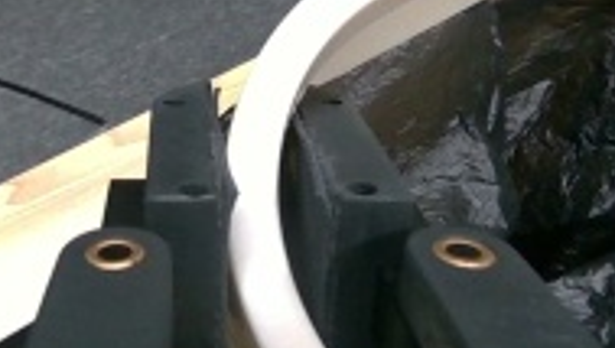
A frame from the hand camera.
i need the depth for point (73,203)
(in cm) About 41.7 cm
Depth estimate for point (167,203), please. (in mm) About 79 mm
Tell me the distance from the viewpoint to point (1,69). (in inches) About 45.5 in
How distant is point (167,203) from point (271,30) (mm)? About 1222 mm
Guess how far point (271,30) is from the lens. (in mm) About 1271 mm
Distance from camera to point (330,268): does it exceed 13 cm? No
